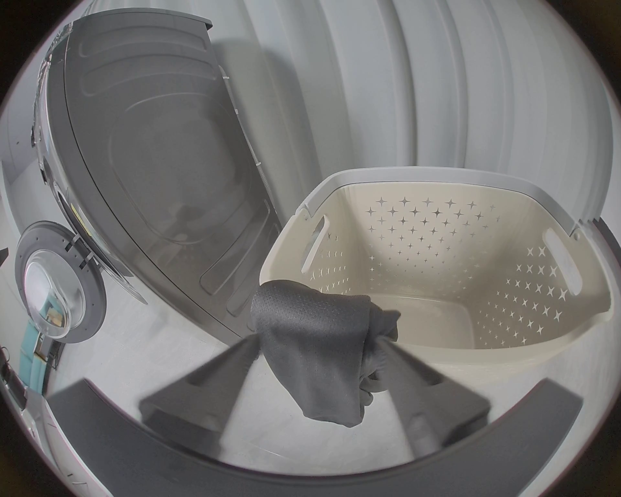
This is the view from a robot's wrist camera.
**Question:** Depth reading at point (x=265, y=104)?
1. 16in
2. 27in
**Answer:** 1.

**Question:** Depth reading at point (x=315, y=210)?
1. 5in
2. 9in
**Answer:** 2.

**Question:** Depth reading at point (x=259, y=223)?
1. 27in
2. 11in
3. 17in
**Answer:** 3.

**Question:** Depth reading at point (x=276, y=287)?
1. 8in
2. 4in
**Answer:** 2.

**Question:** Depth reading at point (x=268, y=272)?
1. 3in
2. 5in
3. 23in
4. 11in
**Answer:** 2.

